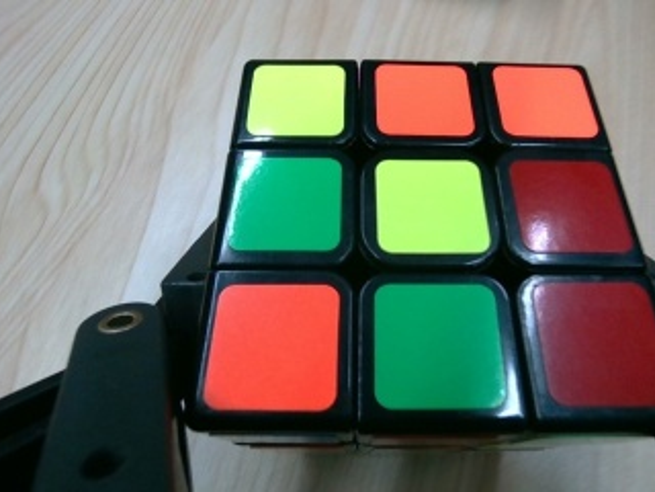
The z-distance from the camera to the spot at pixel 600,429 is 0.057 m.
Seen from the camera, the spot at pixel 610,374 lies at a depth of 0.058 m.
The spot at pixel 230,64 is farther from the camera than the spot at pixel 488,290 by 0.101 m.
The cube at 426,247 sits 0.070 m from the camera.
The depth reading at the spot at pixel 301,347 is 0.064 m.
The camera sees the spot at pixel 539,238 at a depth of 0.069 m.
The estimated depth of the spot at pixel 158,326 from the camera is 0.071 m.
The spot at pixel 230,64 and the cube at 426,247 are 0.129 m apart.
